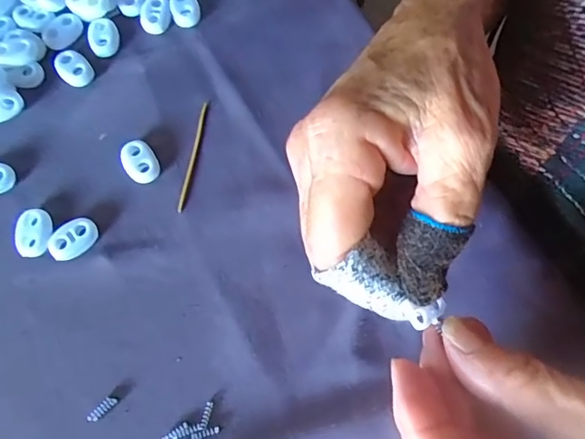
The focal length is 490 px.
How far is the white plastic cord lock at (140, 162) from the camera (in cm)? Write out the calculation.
Edges: (128, 142), (151, 182)
Real size ≈ 2.2 cm
Size in the image = sqrt((151 - 128)^2 + (182 - 142)^2) = 46 px
Depth = focal length * real size / size in the image = 490 * 2.2 / 46 = 23.4 cm
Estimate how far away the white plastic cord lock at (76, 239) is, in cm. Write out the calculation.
Edges: (50, 254), (95, 224)
Real size ≈ 2.5 cm
Size in the image = sqrt((95 - 50)^2 + (254 - 224)^2) = 54 px
Depth = focal length * real size / size in the image = 490 * 2.5 / 54 = 22.7 cm
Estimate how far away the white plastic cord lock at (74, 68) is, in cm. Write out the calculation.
Edges: (58, 53), (89, 83)
Real size ≈ 2.2 cm
Size in the image = sqrt((89 - 58)^2 + (83 - 53)^2) = 43 px
Depth = focal length * real size / size in the image = 490 * 2.2 / 43 = 25.1 cm
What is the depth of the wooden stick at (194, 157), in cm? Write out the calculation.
Edges: (207, 101), (179, 213)
Real size ≈ 5.6 cm
Size in the image = sqrt((207 - 179)^2 + (213 - 101)^2) = 115 px
Depth = focal length * real size / size in the image = 490 * 5.6 / 115 = 23.9 cm
